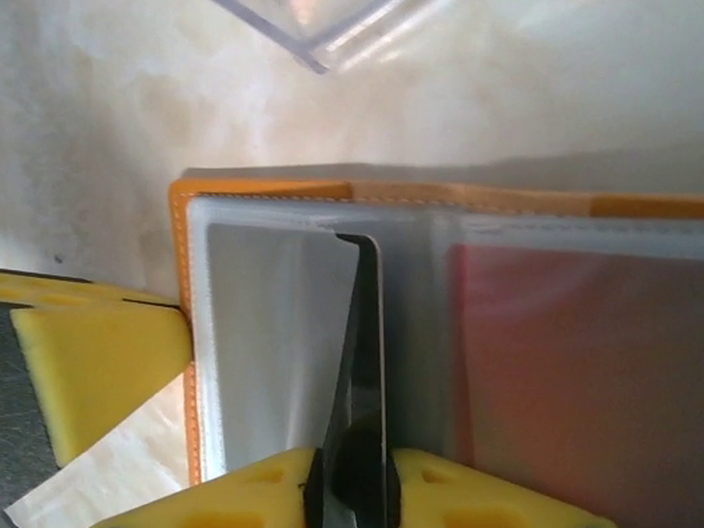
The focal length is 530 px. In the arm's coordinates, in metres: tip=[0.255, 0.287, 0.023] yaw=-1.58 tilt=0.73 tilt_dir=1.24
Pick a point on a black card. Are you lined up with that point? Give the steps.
Black card: pixel (365, 352)
Going straight down, the gripper lands at: (355, 474)
Error right in the image ≈ 0.001 m
Error up in the image ≈ 0.023 m
Image right, in the arm's axes = (cos(yaw), sin(yaw)) = (cos(-1.58), sin(-1.58)) = (-0.009, -1.000)
Image up, in the arm's axes = (-sin(yaw), cos(yaw)) = (1.000, -0.009)
Move = error right · image right + error up · image up = 0.001 · (-0.009, -1.000) + 0.023 · (1.000, -0.009) = (0.023, -0.001) m
Goal = tip + move = (0.255, 0.287) + (0.023, -0.001) = (0.278, 0.286) m
Length of the move = √(0.023² + (-0.001)²) = 0.023 m
Lined up (within 0.02 m)? 0.023 ≥ 0.02, so no
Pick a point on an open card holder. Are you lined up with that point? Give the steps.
Open card holder: pixel (259, 312)
Going straight down, the gripper lands at: (355, 474)
Error right in the image ≈ -0.034 m
Error up in the image ≈ 0.022 m
Image right, in the arm's axes = (cos(yaw), sin(yaw)) = (cos(-1.58), sin(-1.58)) = (-0.009, -1.000)
Image up, in the arm's axes = (-sin(yaw), cos(yaw)) = (1.000, -0.009)
Move = error right · image right + error up · image up = -0.034 · (-0.009, -1.000) + 0.022 · (1.000, -0.009) = (0.022, 0.034) m
Goal = tip + move = (0.255, 0.287) + (0.022, 0.034) = (0.277, 0.321) m
Length of the move = √(0.022² + 0.034²) = 0.040 m
Lined up (within 0.02 m)? 0.040 ≥ 0.02, so no
